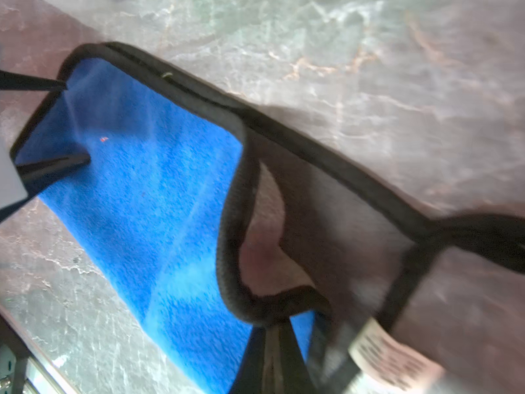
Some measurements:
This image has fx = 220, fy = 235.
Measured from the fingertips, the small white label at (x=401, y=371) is 6 cm away.
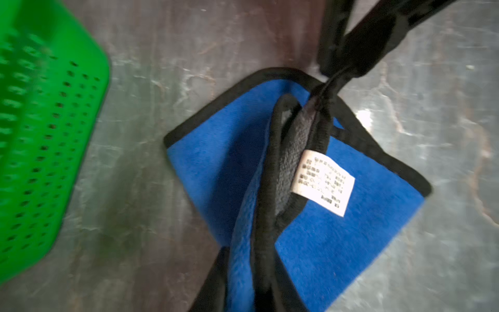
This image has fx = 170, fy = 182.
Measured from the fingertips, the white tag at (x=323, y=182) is 6 cm away.
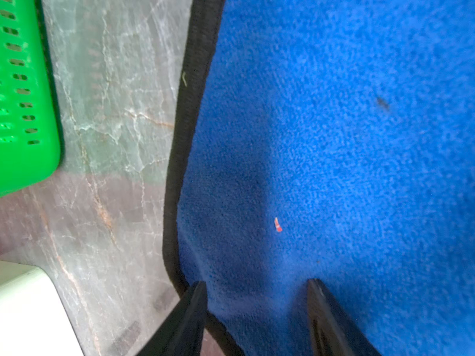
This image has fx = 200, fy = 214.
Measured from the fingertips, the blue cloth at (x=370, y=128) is 8 cm away.
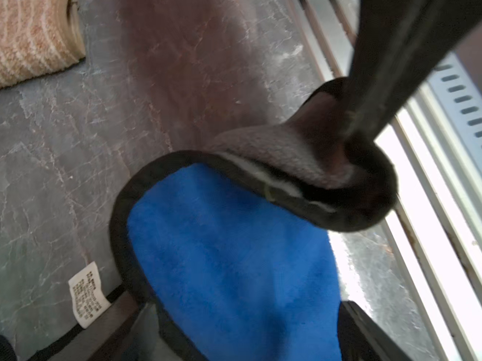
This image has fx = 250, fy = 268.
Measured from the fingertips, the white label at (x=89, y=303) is 14 cm away.
